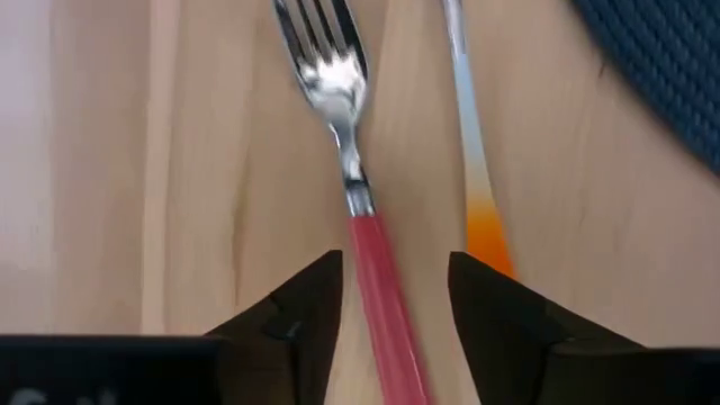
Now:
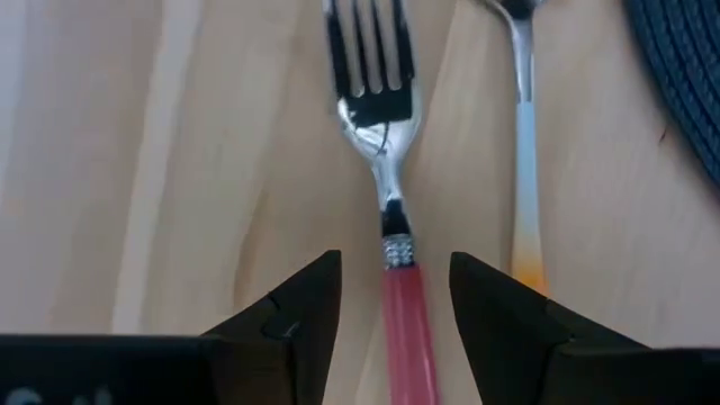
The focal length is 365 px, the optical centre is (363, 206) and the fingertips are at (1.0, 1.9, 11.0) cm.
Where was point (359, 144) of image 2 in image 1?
[319, 113]
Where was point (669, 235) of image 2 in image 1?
[618, 168]
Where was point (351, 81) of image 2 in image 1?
[305, 54]
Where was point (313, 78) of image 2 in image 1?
[275, 56]
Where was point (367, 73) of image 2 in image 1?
[316, 45]
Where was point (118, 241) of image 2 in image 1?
[138, 231]
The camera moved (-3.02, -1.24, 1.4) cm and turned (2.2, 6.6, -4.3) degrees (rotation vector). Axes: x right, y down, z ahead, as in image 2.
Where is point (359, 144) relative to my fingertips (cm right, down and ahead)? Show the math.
Match in image 1: (319, 113)
Lens distortion: small
With the camera's turn undone = (319, 113) rotated by (-2.2, -6.6, 4.3) degrees = (283, 121)
Disparity in x = 283 - 359 = -76 px
Pixels from centre = 283 - 363 = -80 px
Depth = (focal length * move right - pixels from centre * move ahead) / disparity = (365 * (-3.02) - (-80) * 1.4) / (-76) = (-1102.3 - (-112)) / (-76) = -990.3 / (-76) = 13.0 cm
Right of the camera = (x - centre x) * depth / focal length = (359 - 363) * 13.0 / 365 = -0.1 cm
Down from the camera = (y - centre y) * depth / focal length = (144 - 206) * 13.0 / 365 = -2.2 cm
From the fingertips = (right, down, depth) - fingertips = (-0.1, -2.2, 13.0) - (1.0, 1.9, 11.0) = (-1.1, -4.1, 2.0) cm
Between the fingers? no
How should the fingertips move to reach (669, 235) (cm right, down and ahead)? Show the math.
Match in image 1: (618, 168)
Lens distortion: small
With the camera's turn undone = (618, 168) rotated by (-2.2, -6.6, 4.3) degrees = (561, 201)
Disparity in x = 561 - 669 = -108 px
Pixels from centre = 561 - 363 = 198 px
Depth = (focal length * move right - pixels from centre * move ahead) / disparity = (365 * (-3.02) - 198 * 1.4) / (-108) = (-1102.3 - 277.2) / (-108) = -1379.5 / (-108) = 12.8 cm
Right of the camera ~ 10.9 cm
Down from the camera ~ 1.1 cm
From the fingertips = (right, down, depth) - fingertips = (10.9, 1.1, 12.8) - (1.0, 1.9, 11.0) = (9.9, -0.8, 1.8) cm
Between the fingers? no
